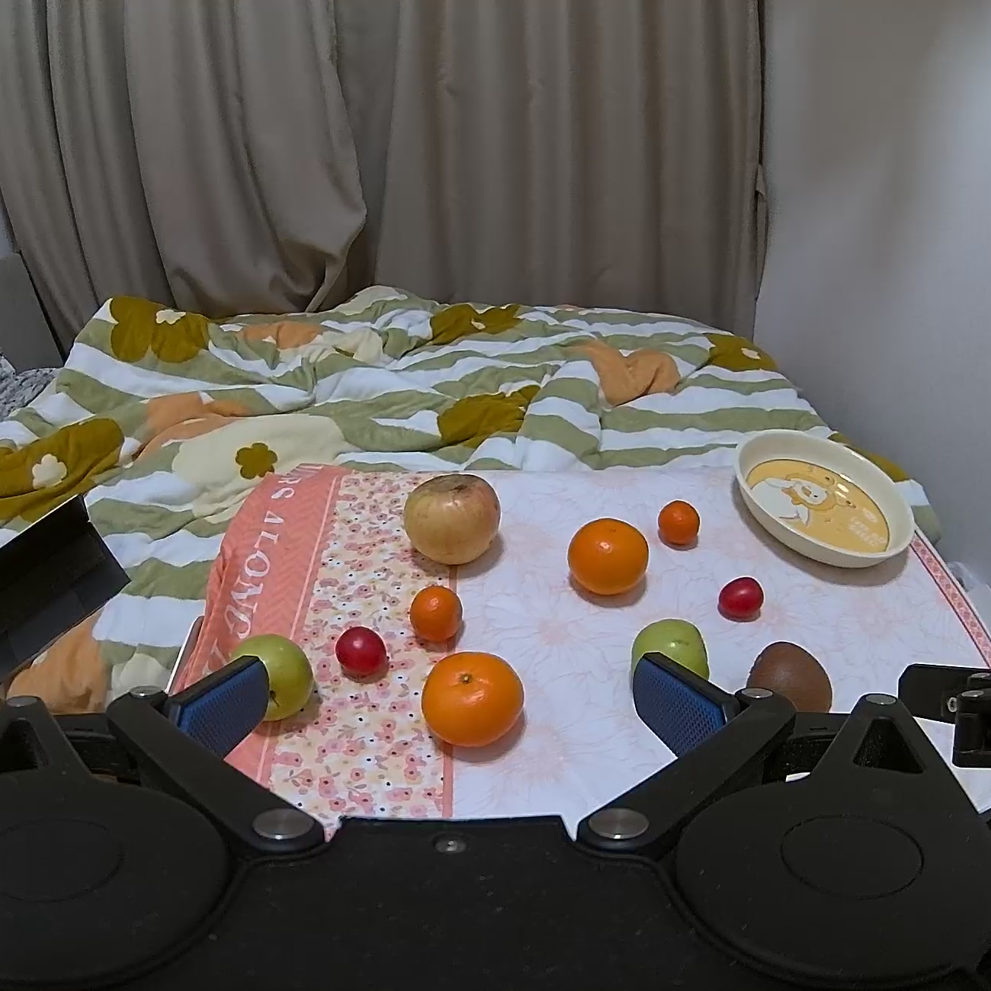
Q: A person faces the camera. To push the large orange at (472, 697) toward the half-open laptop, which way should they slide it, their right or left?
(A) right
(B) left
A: A
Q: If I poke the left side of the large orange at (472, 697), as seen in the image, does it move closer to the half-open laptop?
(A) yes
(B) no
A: B
